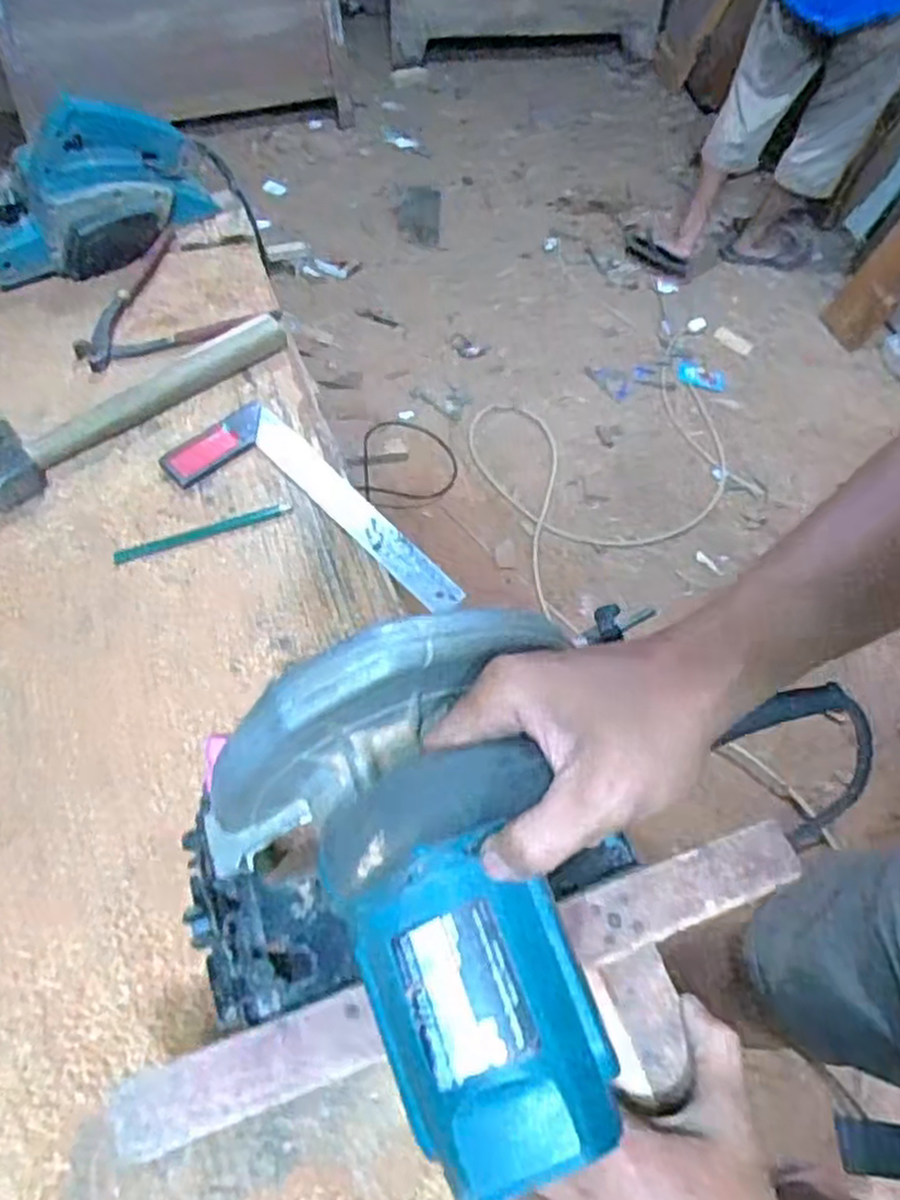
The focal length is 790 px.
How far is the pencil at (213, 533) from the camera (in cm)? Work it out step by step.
Opposite edges: (113, 560), (291, 507)
Actual size across the line of sight ≈ 17.3 cm
Size in pixels = √((291 − 113)² + (560 − 507)²) = 186 px
Distance = focal length × actual size / size in pixels = 790 × 17.3 / 186 = 73.5 cm
